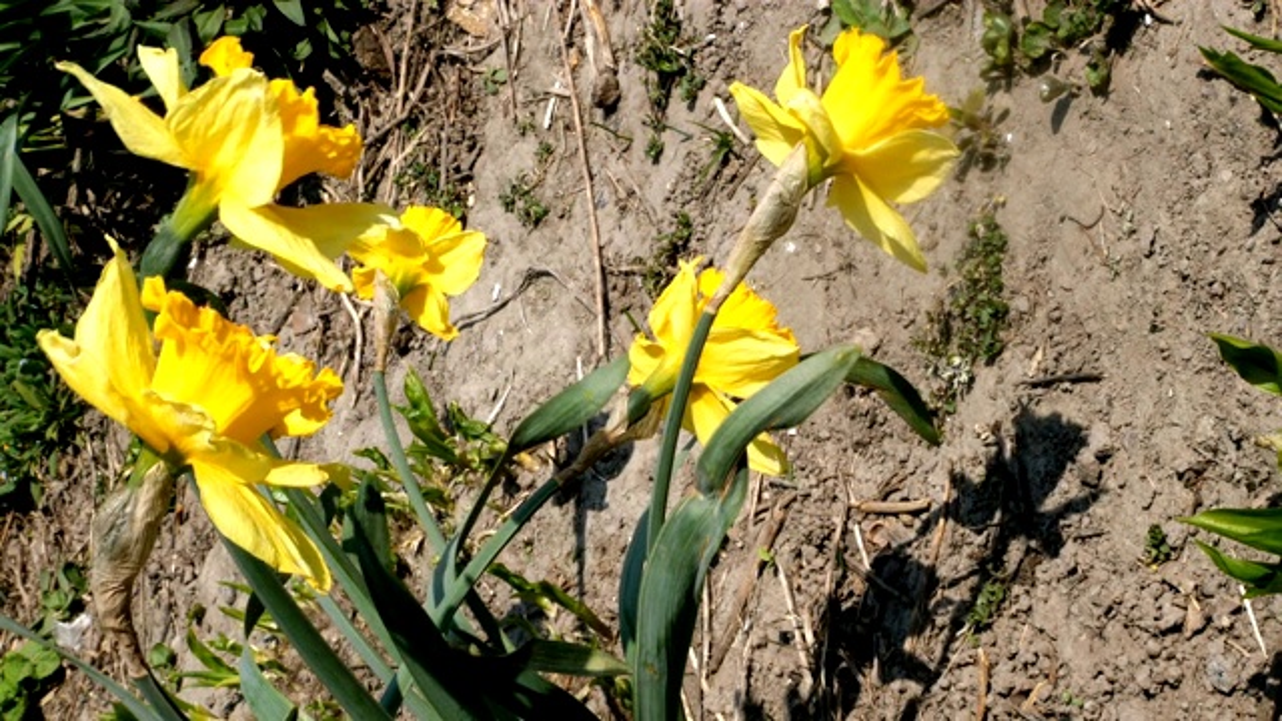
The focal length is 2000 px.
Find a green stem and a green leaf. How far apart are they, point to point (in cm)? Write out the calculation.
Green stem: at (676, 425), depth ≈ 54.4 cm
Green leaf: at (774, 411), depth ≈ 54.2 cm
Difference across the image ≈ 2.7 cm
Depth difference = 54.4 − 54.2 = 0.2 cm
Distance = √(difference across the image² + depth difference²) = √(2.7² + 0.2²) = 2.7 cm
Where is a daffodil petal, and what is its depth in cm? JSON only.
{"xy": [111, 351], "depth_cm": 49.2}
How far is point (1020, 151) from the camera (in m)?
0.765
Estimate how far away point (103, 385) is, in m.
0.488
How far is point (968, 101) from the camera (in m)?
0.785
